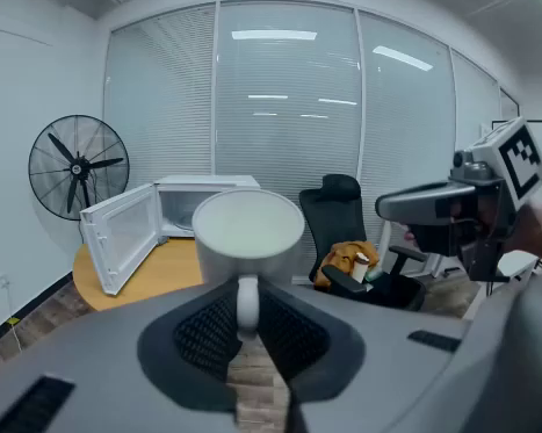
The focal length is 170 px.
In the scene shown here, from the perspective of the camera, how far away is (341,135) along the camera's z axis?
117.2 centimetres

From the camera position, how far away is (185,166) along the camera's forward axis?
1.177m

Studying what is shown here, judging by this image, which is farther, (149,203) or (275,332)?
(149,203)

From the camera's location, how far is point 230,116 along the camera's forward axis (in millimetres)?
1084

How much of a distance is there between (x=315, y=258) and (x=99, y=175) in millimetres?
1910

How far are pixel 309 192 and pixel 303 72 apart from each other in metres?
0.850

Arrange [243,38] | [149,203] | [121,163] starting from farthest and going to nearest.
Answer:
[121,163] → [243,38] → [149,203]

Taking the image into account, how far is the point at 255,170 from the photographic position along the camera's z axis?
122.9cm

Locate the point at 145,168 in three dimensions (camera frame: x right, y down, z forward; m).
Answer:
(-1.001, -0.370, 1.153)

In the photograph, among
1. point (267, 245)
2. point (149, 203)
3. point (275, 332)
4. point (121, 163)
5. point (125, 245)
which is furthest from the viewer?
point (121, 163)

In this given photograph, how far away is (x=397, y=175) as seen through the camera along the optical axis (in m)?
1.301

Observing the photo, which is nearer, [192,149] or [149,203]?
[149,203]

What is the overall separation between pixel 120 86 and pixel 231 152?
1.155 m

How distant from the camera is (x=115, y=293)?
0.350 meters

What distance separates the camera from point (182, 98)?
0.996 m

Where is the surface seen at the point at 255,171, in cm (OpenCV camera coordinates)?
(-10.5, -32.7, 123.3)

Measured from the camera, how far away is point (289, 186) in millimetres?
1284

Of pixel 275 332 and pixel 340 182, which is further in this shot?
pixel 340 182

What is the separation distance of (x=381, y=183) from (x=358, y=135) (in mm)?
436

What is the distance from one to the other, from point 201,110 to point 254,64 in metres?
0.510

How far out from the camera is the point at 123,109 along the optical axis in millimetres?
959

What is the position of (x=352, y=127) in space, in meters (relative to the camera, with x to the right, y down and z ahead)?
(0.614, -0.636, 1.154)

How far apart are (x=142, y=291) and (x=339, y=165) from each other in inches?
53.33
